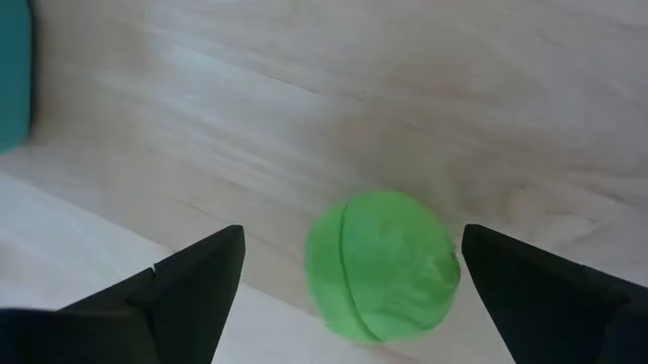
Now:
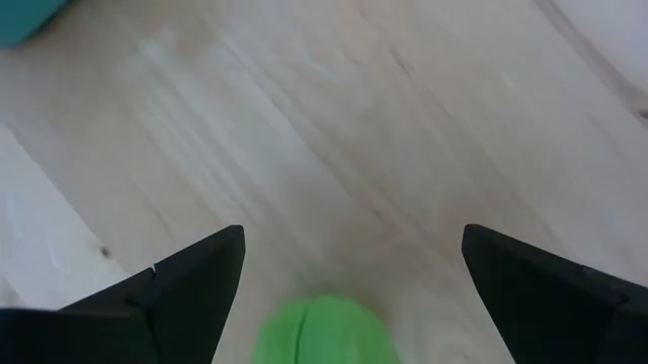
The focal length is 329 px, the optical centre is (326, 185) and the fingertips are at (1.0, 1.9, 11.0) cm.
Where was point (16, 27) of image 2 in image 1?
[14, 132]
